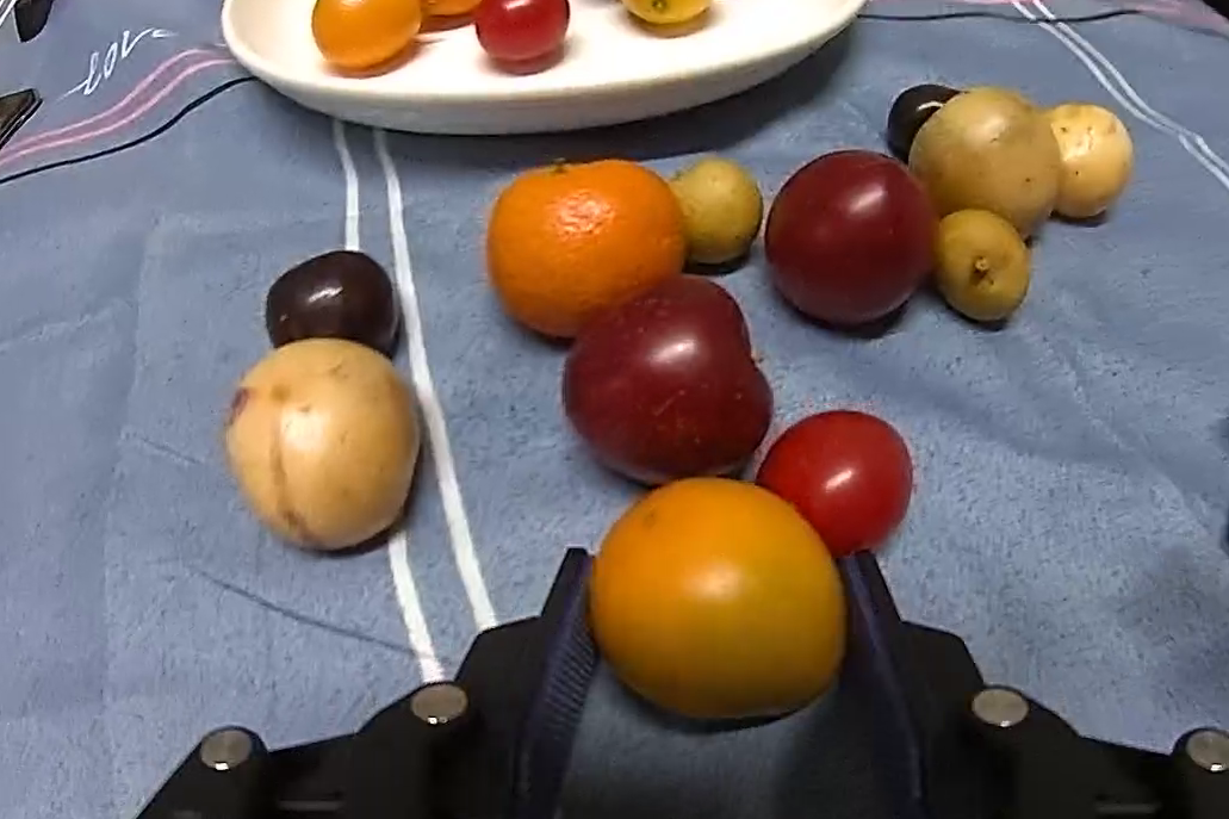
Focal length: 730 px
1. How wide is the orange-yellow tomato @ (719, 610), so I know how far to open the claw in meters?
Something like 0.038 metres.
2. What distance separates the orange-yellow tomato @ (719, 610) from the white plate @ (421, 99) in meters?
0.147 metres or so.
